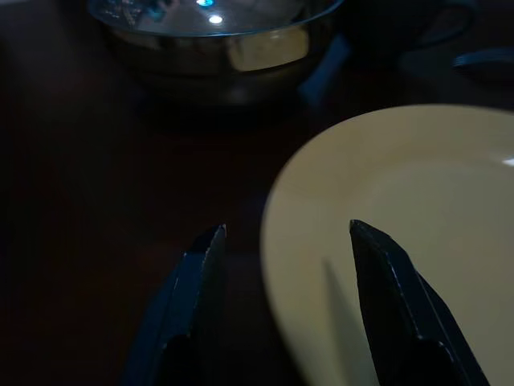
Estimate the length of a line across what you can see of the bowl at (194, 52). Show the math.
True span ≈ 13.8 cm
Opposite edges: (112, 52), (324, 52)
Span in pixels = 324 − 112 = 212 px
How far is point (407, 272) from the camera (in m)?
0.078
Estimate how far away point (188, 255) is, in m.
0.084
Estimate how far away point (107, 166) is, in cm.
21.6
